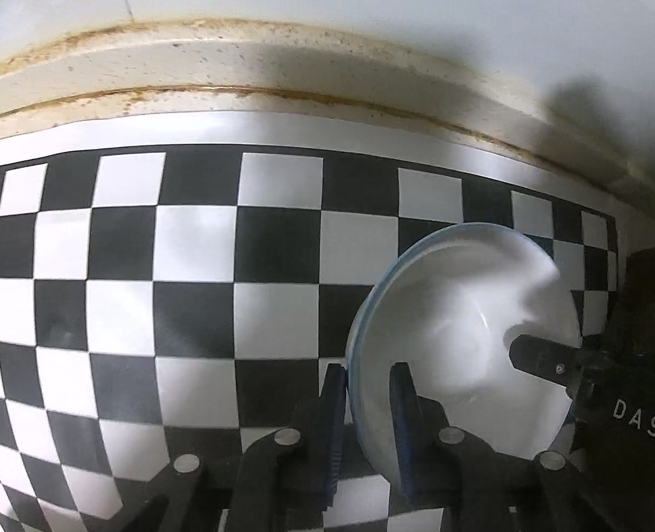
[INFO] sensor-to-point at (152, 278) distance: 5.8 in
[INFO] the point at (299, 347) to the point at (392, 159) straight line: 4.5 in
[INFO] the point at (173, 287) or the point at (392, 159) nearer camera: the point at (173, 287)
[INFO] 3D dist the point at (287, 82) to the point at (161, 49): 2.8 in
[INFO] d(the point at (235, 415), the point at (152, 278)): 3.1 in
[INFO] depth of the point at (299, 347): 6.5 in
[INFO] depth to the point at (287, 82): 6.3 in
